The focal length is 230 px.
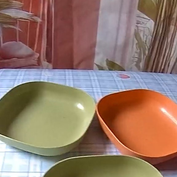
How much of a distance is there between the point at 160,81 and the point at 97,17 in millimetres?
217

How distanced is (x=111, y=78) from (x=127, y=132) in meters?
0.17

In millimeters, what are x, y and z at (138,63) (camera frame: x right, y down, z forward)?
(137, -72, 631)

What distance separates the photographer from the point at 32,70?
0.51 m

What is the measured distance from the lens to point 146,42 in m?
0.60

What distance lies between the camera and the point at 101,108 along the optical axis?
357 mm

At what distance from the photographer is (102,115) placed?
13.96 inches

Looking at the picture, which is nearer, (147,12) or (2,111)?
(2,111)

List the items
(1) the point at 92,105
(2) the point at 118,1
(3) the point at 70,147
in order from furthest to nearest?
(2) the point at 118,1 → (1) the point at 92,105 → (3) the point at 70,147

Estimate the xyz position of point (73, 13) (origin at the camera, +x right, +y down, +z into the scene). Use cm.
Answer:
(-3.3, -18.8, 55.2)

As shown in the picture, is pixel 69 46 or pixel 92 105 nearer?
pixel 92 105

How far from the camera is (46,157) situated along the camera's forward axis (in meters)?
0.29

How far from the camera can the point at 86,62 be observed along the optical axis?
0.63 meters

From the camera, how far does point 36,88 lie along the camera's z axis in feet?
1.28

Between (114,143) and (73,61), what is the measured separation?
36.6 cm

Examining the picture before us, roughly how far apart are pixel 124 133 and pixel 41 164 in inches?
5.33

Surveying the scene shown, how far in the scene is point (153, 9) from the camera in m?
0.55
